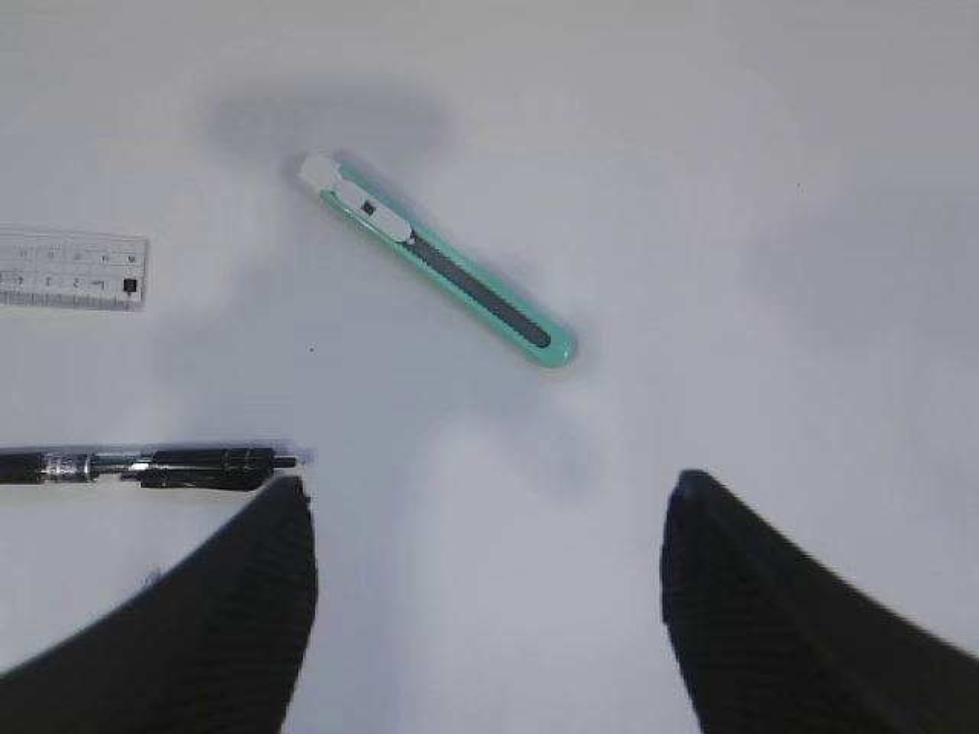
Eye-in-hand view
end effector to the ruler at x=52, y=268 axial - 18.7 cm
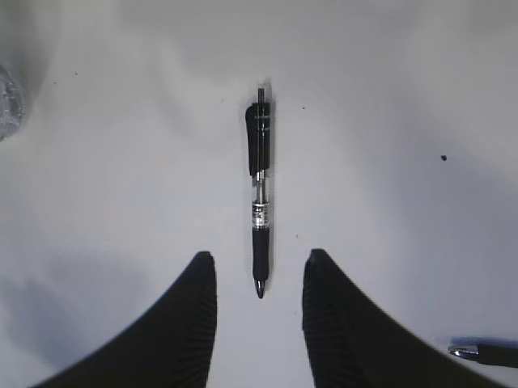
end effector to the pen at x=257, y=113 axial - 14.0 cm
